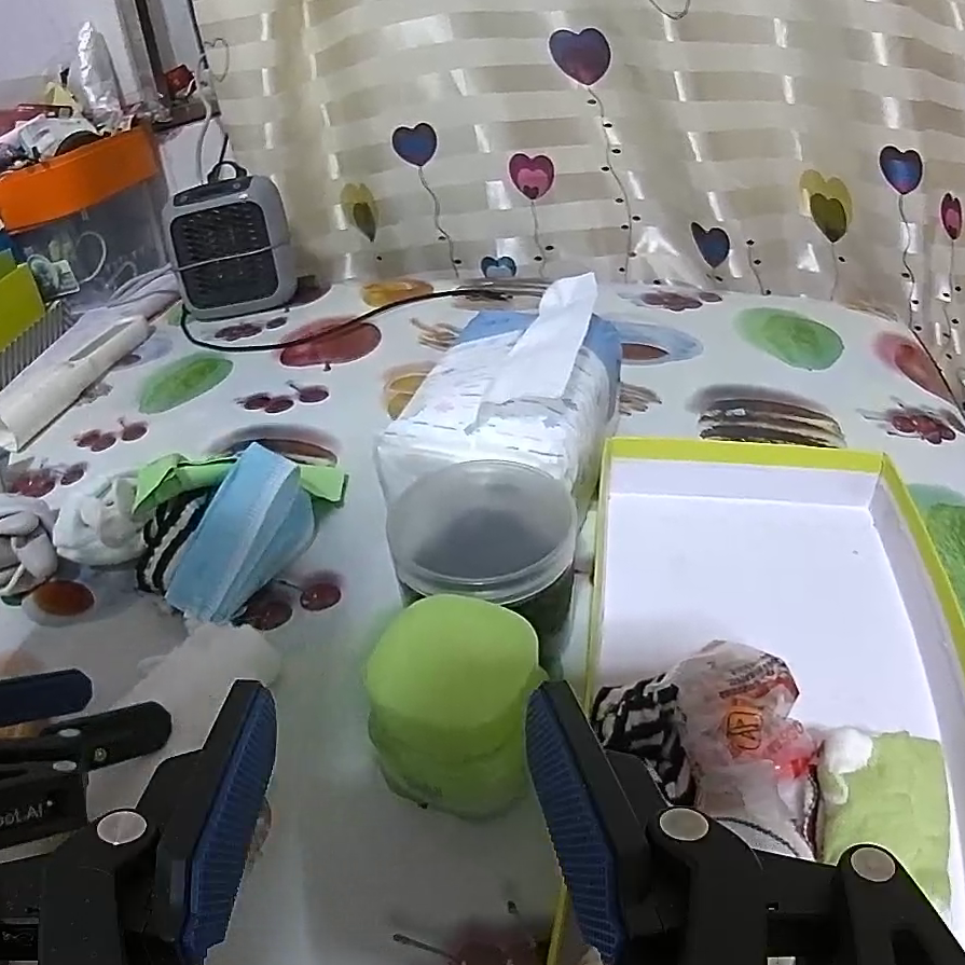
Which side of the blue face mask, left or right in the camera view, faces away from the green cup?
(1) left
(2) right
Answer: 1
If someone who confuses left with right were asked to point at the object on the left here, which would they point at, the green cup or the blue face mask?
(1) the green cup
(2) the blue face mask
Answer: 1
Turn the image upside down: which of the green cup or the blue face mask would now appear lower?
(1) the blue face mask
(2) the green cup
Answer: 1
